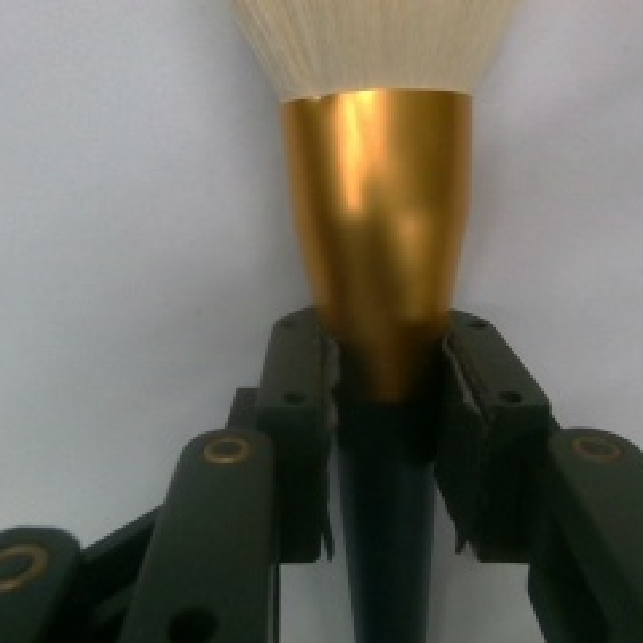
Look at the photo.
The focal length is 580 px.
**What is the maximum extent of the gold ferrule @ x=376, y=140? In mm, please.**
about 39 mm

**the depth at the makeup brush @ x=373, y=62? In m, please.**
about 0.069 m

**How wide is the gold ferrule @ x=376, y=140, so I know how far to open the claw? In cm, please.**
about 2.1 cm

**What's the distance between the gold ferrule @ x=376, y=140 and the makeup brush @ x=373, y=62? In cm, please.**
about 0.9 cm

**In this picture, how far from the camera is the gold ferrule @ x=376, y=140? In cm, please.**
about 7.0 cm

